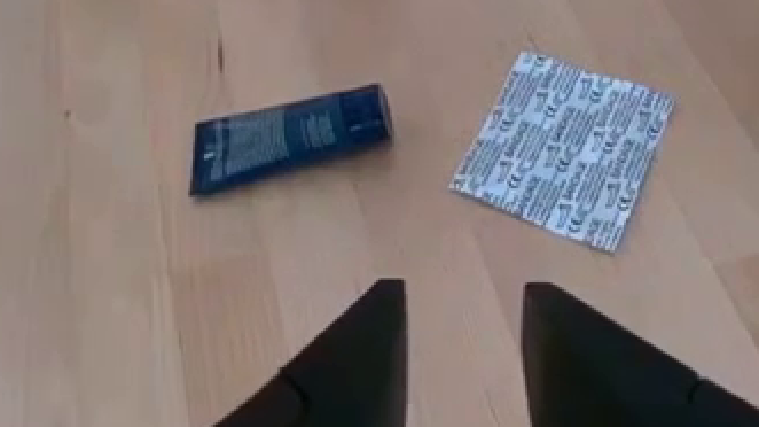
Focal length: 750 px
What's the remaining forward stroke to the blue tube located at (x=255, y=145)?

25.3 cm.

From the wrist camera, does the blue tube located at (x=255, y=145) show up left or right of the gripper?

Left.

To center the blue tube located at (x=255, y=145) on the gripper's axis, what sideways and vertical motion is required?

Left: 8.3 cm, down: 5.2 cm.

